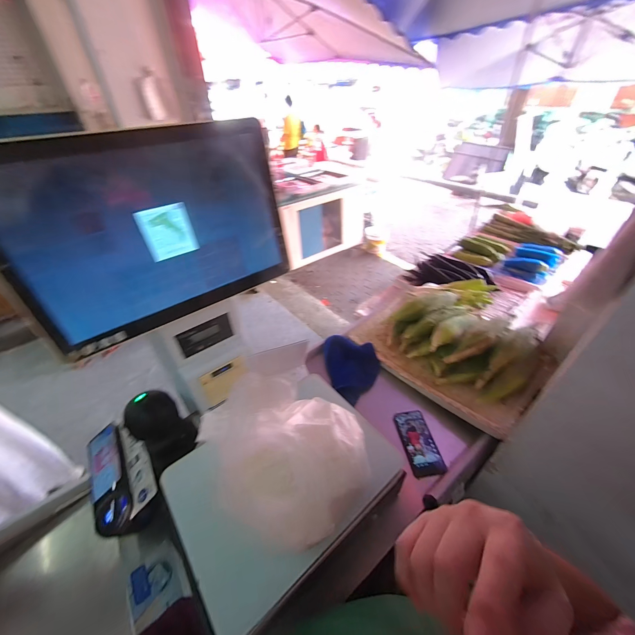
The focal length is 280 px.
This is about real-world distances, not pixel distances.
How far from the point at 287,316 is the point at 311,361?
1.605m

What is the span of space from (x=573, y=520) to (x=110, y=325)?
0.844 metres

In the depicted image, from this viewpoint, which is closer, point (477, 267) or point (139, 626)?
point (139, 626)

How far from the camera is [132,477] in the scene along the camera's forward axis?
1.901 ft

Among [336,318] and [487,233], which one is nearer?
[487,233]

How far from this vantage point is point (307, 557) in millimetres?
437

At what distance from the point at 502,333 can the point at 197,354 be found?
0.821 m

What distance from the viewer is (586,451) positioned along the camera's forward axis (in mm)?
442

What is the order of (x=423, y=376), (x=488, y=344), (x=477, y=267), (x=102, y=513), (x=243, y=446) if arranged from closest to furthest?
(x=243, y=446), (x=102, y=513), (x=488, y=344), (x=423, y=376), (x=477, y=267)

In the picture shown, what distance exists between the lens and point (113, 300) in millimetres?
392

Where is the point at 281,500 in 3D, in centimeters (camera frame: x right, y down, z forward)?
(-3.9, 19.6, 30.2)

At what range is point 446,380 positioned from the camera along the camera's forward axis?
77.7cm

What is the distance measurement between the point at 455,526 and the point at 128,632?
0.652 metres

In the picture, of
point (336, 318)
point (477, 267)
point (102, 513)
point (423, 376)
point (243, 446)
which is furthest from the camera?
point (336, 318)

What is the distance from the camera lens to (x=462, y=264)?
62.16 inches

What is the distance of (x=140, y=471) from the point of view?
585mm

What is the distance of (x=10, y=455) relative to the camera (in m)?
1.155

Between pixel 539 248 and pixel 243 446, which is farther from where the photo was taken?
pixel 539 248

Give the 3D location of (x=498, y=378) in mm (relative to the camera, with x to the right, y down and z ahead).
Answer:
(473, 160, 738)

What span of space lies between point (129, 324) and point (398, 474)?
50.0 cm

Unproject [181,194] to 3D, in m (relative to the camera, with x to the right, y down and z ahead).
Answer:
(-0.195, -0.176, 0.403)

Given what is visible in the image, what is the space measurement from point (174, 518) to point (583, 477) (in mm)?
654

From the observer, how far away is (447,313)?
2.929ft
